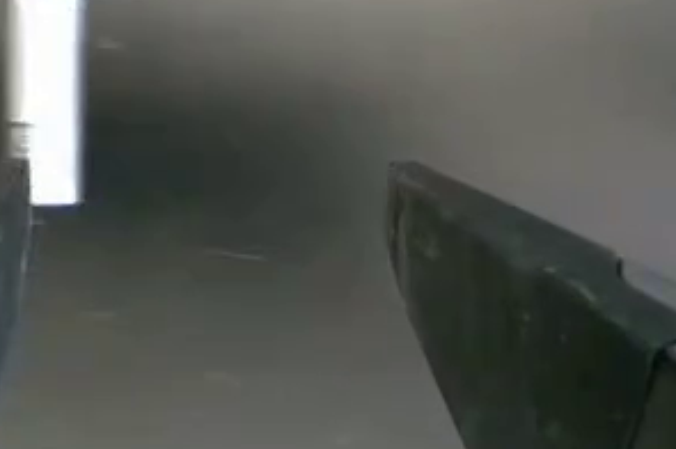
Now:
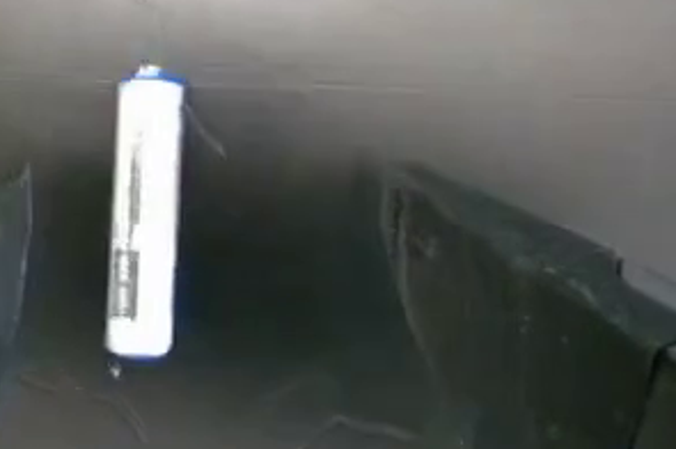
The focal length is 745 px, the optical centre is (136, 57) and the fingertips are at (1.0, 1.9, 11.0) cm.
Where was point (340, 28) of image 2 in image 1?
out of view
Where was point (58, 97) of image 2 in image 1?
out of view
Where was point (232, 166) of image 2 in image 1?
[121, 55]
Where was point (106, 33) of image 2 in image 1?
out of view
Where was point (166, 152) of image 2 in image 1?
[62, 46]
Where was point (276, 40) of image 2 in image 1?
out of view
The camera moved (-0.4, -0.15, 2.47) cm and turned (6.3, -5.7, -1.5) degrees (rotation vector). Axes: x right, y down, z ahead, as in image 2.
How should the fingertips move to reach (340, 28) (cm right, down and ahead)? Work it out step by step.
In image 1: out of view, so can't triangulate
Estimated depth ~ 12.0 cm
Right of the camera = (x - centre x) * depth / focal length = (340 - 136) * 12.0 / 745 = 3.3 cm
Down from the camera = (y - centre y) * depth / focal length = (28 - 57) * 12.0 / 745 = -0.5 cm
Offset = (right, down, depth) - fingertips = (3.3, -0.5, 12.0) - (1.0, 1.9, 11.0) = (2.3, -2.4, 1.0) cm
Would closing now pinch that exact spot? no
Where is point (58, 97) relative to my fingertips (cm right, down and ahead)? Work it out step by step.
In image 1: out of view, so can't triangulate
Estimated depth ~ 12.4 cm
Right of the camera = (x - centre x) * depth / focal length = (58 - 136) * 12.4 / 745 = -1.3 cm
Down from the camera = (y - centre y) * depth / focal length = (97 - 57) * 12.4 / 745 = 0.7 cm
Offset = (right, down, depth) - fingertips = (-1.3, 0.7, 12.4) - (1.0, 1.9, 11.0) = (-2.3, -1.2, 1.4) cm
Would closing now pinch that exact spot? no
